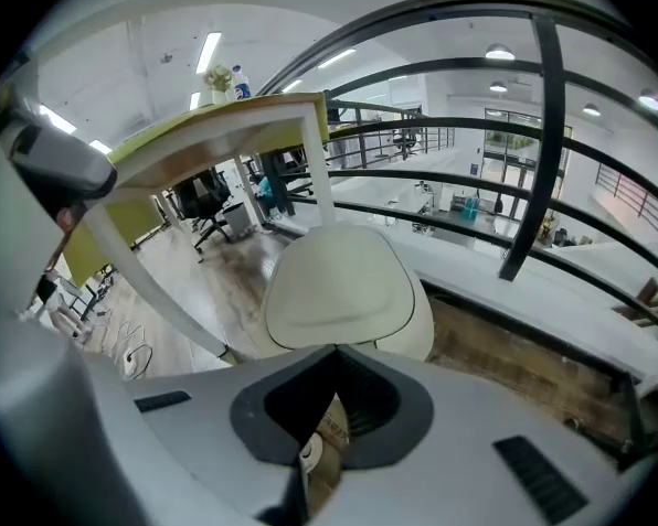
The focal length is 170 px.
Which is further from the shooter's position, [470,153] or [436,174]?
[470,153]

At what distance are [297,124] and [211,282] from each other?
1079mm

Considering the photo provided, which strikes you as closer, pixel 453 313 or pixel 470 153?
pixel 453 313

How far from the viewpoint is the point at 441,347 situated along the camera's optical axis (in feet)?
1.422

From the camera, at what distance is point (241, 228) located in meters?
1.496

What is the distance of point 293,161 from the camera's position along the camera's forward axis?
1.535 meters

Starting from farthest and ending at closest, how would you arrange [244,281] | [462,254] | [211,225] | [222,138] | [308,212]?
1. [211,225]
2. [308,212]
3. [244,281]
4. [462,254]
5. [222,138]

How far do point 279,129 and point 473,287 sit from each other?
95.8 cm

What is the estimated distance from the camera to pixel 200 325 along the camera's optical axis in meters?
0.513

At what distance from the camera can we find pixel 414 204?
3270 mm

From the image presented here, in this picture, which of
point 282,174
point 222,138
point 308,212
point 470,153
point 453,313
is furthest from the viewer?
point 470,153

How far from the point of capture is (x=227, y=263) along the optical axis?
1.169 meters

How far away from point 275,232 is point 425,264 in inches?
47.19

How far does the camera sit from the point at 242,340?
0.624m

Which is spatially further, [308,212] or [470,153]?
[470,153]

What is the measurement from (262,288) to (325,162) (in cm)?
68.4

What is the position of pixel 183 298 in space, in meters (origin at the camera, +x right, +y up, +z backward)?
(-1.029, -0.246, -0.955)

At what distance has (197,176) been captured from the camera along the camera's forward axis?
1.134m

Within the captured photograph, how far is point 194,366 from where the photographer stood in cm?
54.8

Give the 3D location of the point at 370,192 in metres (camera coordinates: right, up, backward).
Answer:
(0.491, 0.848, -1.867)

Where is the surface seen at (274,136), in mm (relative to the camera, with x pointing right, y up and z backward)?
(-268, 614, -674)

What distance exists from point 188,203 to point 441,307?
6.333ft

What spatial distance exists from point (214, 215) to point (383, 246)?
5.804 ft
